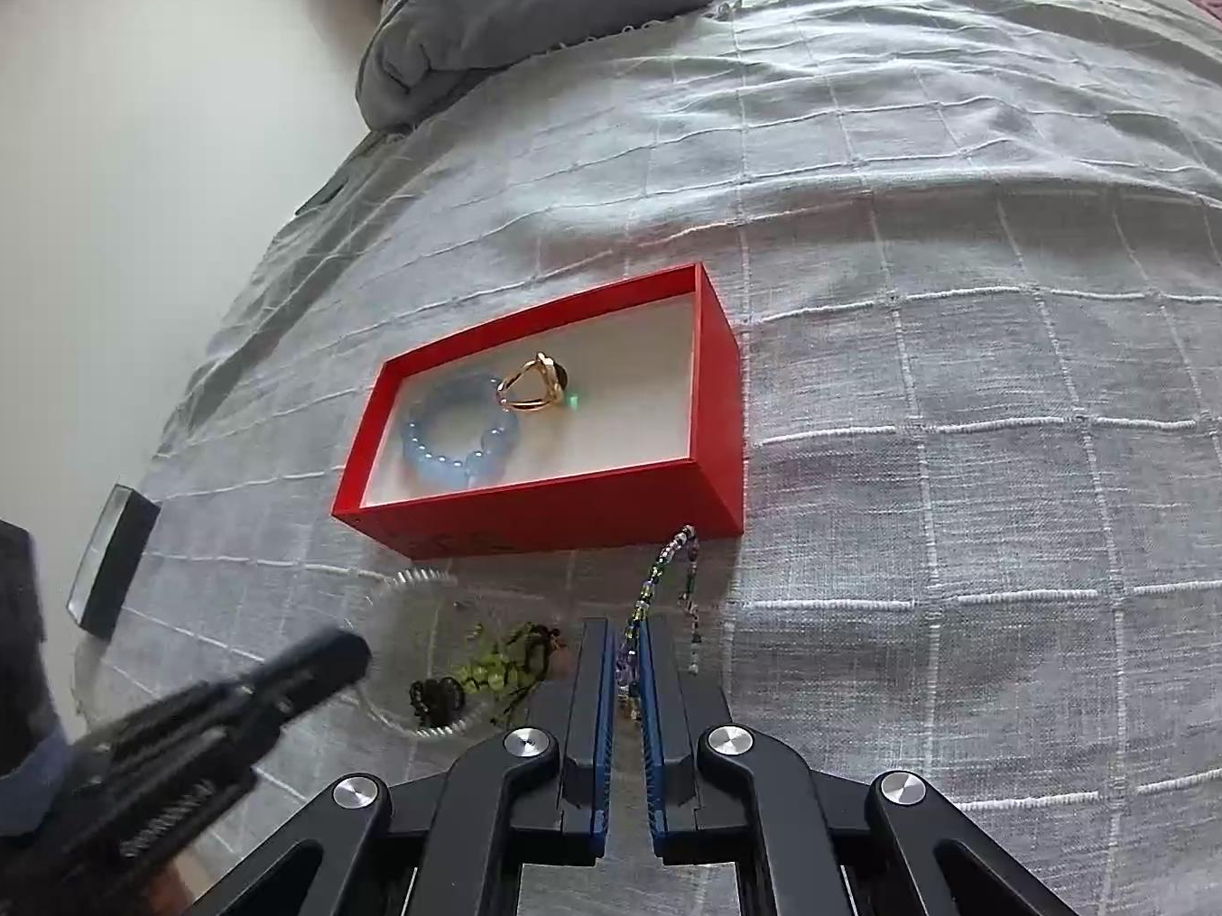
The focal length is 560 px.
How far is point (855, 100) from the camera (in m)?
0.304
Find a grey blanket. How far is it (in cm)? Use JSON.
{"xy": [1013, 225], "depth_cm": 21.0}
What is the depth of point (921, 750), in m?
0.148
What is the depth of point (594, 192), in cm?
36.8
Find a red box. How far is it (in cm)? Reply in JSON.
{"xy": [643, 502], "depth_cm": 18.9}
